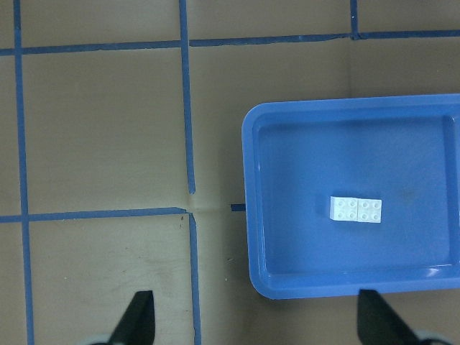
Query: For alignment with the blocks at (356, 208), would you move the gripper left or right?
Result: Right
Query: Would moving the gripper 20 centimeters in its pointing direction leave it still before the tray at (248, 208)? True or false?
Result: True
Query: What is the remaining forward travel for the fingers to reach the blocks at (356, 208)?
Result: 29.9 centimeters
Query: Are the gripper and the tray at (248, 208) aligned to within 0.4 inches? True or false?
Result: False
